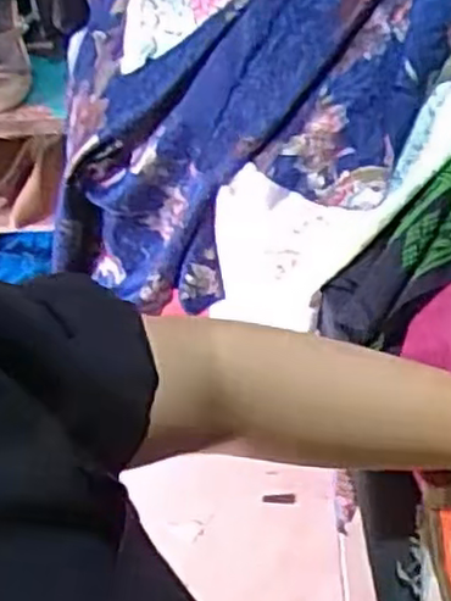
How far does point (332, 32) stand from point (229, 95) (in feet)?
0.319

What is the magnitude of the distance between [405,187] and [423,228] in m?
0.032

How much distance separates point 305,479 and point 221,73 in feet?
3.042

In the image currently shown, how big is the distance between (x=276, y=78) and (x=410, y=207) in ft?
0.514

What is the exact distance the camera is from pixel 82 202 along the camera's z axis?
84.0 cm

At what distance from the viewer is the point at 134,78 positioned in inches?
28.70

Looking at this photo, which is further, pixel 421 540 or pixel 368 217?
pixel 368 217

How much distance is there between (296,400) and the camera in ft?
1.439

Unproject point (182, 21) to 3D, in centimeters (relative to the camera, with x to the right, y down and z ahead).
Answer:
(-3.5, -23.2, 68.7)

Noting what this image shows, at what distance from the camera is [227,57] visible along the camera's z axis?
66.5 cm

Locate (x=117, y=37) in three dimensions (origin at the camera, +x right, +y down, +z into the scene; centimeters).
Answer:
(-10.3, -25.5, 80.4)

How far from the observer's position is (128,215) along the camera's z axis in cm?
81.7

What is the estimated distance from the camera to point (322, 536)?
1.393 meters

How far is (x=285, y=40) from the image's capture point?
63.1 centimetres

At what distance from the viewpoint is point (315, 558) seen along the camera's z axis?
1380 millimetres

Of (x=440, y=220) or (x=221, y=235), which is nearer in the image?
(x=440, y=220)

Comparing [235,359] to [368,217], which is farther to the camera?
[368,217]

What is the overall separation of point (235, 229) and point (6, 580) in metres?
0.450

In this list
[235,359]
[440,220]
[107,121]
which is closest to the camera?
[235,359]

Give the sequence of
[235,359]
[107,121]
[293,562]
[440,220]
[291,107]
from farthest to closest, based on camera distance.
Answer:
[293,562] → [107,121] → [291,107] → [440,220] → [235,359]

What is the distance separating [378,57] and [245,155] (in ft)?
0.418

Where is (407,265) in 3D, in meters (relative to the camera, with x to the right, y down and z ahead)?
(0.123, -0.024, 0.548)

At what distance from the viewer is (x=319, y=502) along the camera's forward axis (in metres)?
1.420
